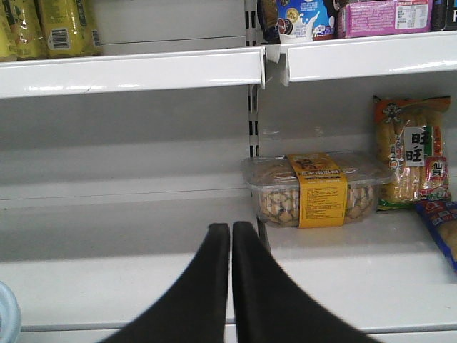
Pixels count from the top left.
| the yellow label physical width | 0.076 metres. |
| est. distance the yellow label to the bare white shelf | 0.305 metres. |
